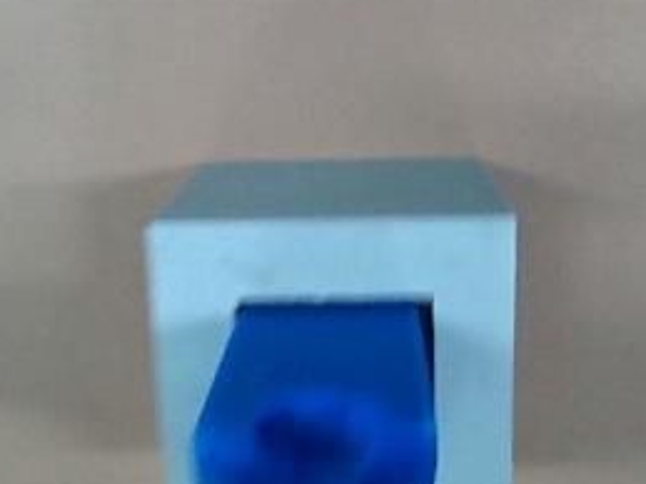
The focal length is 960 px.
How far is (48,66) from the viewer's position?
12.00 inches

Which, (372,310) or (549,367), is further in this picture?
(549,367)

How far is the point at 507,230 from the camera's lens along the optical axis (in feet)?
0.76

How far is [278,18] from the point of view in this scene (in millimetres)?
298

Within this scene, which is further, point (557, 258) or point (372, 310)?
point (557, 258)

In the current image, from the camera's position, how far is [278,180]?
0.909 feet

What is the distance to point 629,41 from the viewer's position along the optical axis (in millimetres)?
296

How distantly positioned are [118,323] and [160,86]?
81 millimetres

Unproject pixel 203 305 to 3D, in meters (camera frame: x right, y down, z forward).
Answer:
(-0.029, 0.015, 0.240)

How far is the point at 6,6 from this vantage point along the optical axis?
0.30m

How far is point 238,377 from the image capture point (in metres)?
0.20

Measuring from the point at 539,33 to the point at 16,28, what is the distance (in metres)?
0.16

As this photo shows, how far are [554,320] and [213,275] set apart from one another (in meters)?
0.14

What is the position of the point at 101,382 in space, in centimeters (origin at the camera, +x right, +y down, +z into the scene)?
(-7.4, 4.7, 33.2)

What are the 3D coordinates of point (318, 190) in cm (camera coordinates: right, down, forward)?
(-0.1, -1.4, 26.4)

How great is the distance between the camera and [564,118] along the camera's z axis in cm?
30.3

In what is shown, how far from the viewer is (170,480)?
0.840 feet

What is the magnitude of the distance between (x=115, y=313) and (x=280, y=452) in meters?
0.15

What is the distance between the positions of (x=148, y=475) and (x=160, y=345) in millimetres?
113
